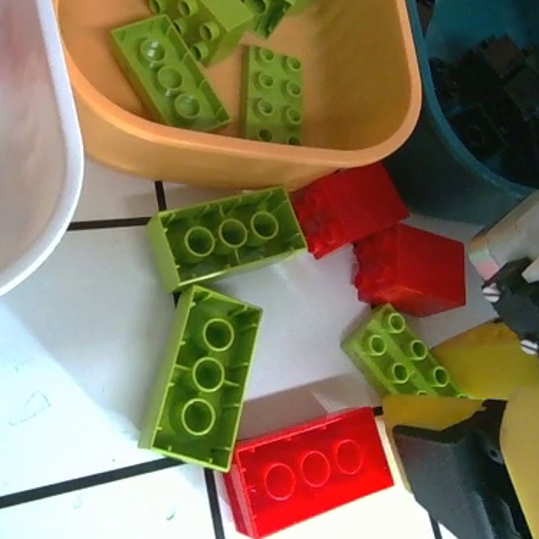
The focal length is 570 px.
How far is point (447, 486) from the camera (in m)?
0.204
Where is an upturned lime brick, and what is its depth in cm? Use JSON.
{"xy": [204, 375], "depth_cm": 22.3}
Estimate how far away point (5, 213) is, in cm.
22.9
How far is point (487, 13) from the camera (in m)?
0.396
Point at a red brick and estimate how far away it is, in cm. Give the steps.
Position in the image: (309, 469)
Opposite edges: (228, 496), (384, 451)
Size in pixels = sqrt((384 - 228)^2 + (496 - 451)^2) = 162 px
True size: about 6.6 cm
Distance from the camera = focal length * true size / size in pixels = 570 * 6.6 / 162 = 23.2 cm
